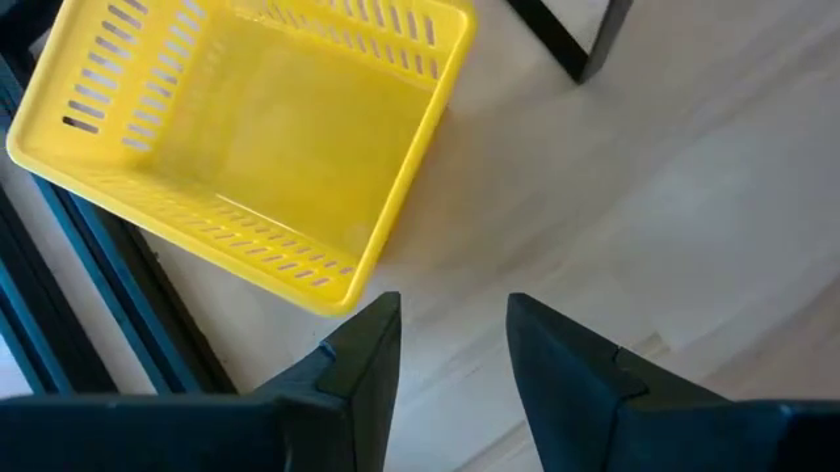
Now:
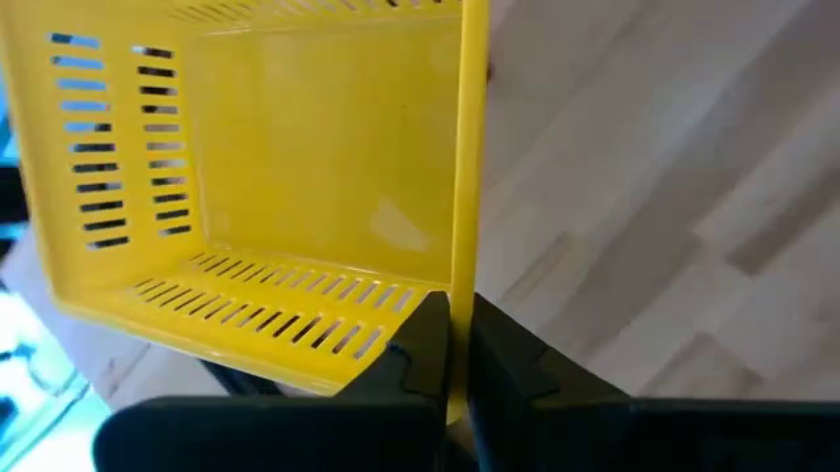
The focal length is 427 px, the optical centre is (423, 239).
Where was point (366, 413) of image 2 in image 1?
on the gripper
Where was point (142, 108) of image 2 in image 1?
moved
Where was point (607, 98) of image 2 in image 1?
[757, 158]
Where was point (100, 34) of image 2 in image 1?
out of view
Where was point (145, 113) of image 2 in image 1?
moved
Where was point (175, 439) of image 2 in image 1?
on the gripper
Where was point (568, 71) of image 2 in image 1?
[708, 104]
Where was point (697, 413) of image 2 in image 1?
on the gripper
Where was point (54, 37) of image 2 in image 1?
out of view
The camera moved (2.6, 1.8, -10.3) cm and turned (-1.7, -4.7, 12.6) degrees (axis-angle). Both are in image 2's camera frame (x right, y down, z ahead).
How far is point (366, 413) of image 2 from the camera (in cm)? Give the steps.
Match in image 1: it moves with the camera, so can't triangulate
Depth ≈ 3.5 cm
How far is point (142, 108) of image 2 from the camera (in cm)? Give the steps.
Match in image 1: it moved, so can't triangulate
Depth ≈ 18.1 cm
